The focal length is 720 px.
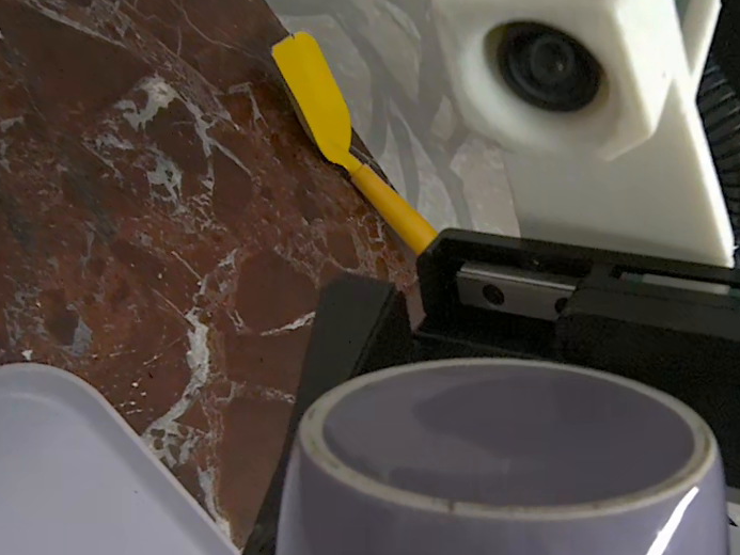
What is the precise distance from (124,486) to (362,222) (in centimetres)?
29.0

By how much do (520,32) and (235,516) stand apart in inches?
11.87

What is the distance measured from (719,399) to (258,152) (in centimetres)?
41.4

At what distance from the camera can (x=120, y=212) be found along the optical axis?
0.402 meters

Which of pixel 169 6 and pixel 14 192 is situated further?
pixel 169 6

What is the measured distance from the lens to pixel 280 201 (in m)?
0.506

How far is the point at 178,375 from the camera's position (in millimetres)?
381

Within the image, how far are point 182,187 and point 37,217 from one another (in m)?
0.094

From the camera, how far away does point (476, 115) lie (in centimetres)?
13.3

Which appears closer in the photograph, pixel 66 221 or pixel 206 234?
pixel 66 221

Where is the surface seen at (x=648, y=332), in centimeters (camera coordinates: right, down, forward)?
(5.8, 1.1, 14.0)

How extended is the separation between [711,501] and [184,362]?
319 mm

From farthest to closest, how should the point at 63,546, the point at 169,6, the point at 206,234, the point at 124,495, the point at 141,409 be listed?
the point at 169,6, the point at 206,234, the point at 141,409, the point at 124,495, the point at 63,546

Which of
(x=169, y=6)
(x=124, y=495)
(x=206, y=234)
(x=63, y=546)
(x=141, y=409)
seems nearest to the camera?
(x=63, y=546)

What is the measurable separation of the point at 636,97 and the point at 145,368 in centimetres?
30.3

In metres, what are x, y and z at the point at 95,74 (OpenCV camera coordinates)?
(-0.143, -0.100, 0.435)

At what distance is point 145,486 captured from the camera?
0.334m

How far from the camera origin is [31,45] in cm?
41.2

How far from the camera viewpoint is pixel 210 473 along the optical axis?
1.202ft

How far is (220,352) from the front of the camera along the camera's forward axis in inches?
16.01

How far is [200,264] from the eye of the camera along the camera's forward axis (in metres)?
0.427

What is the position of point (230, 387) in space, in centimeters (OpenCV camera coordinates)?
(-7.0, 5.7, 39.9)

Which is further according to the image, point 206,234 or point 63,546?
point 206,234
